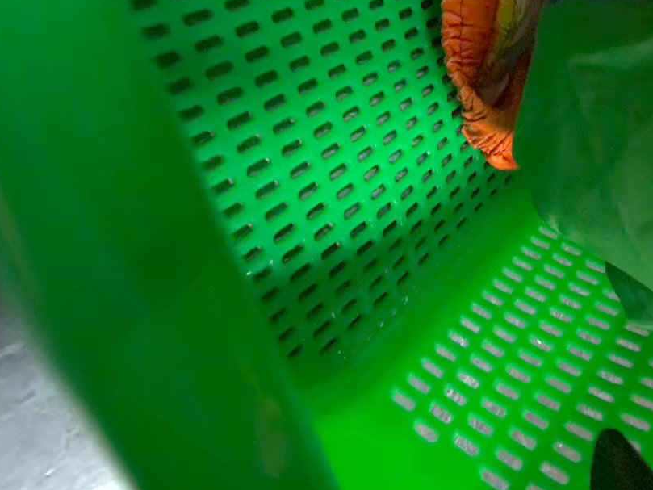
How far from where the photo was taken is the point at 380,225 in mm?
186

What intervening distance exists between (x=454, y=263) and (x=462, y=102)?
5.8 cm

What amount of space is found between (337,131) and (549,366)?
97mm

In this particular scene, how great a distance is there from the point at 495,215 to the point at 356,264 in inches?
2.83

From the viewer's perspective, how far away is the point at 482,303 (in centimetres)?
19.5

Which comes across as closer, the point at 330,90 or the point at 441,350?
the point at 330,90

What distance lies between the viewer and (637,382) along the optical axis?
0.16 meters

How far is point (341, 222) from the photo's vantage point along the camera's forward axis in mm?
176

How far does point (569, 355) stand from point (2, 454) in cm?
14.9

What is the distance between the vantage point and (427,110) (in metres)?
0.19

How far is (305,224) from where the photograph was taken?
6.62 inches

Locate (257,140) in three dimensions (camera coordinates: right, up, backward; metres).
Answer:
(-0.018, 0.028, -0.156)

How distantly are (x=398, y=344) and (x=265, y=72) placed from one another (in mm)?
95

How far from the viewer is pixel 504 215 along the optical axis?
0.22 meters

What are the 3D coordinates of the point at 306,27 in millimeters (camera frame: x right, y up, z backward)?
(-5, 60, -157)

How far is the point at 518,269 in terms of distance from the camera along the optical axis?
0.666 feet

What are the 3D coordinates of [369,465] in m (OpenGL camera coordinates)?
(0.014, -0.056, -0.163)

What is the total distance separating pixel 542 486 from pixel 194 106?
0.424 feet

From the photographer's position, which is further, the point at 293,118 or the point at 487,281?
the point at 487,281

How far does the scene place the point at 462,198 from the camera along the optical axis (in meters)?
0.21
